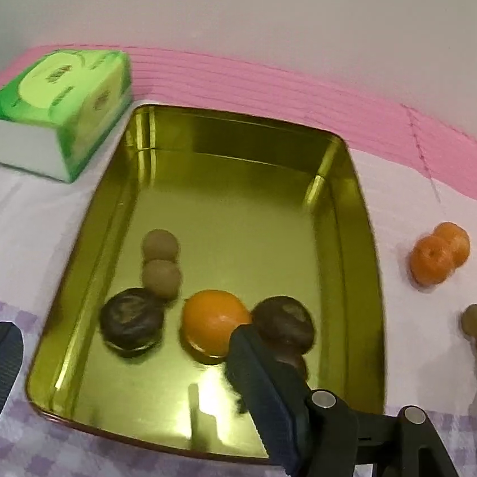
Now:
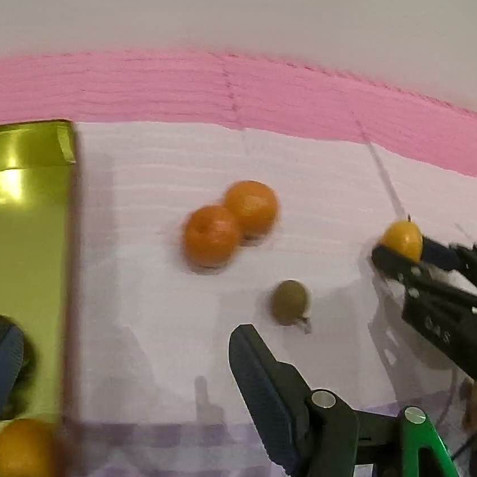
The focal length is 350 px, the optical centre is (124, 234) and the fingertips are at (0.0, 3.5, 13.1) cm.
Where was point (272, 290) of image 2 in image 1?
[462, 311]
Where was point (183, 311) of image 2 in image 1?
[409, 318]
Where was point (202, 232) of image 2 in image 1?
[431, 256]
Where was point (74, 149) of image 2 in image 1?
[338, 164]
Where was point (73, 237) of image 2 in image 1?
[366, 239]
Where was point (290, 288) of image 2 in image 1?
[476, 311]
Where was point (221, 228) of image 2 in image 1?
[445, 256]
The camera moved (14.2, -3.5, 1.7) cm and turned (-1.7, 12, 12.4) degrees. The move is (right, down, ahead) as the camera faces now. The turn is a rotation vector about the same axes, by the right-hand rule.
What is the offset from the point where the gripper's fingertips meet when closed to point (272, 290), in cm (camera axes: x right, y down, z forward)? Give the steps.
Match in image 1: (462, 311)
Lens distortion: too large to triangulate
Estimated depth ≈ 22.3 cm
Right of the camera ≈ 10.2 cm
Down from the camera ≈ 3.9 cm
From the fingertips = (right, down, depth) − fingertips = (10.2, 3.9, 22.3) − (0.0, 3.5, 13.1) = (10.2, 0.4, 9.2) cm
Between the fingers? no
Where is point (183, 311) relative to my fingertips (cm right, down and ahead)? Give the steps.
Match in image 1: (409, 318)
Lens distortion: too large to triangulate
Estimated depth ≈ 21.9 cm
Right of the camera ≈ 3.8 cm
Down from the camera ≈ 5.0 cm
From the fingertips = (right, down, depth) − fingertips = (3.8, 5.0, 21.9) − (0.0, 3.5, 13.1) = (3.8, 1.5, 8.8) cm
Between the fingers? no
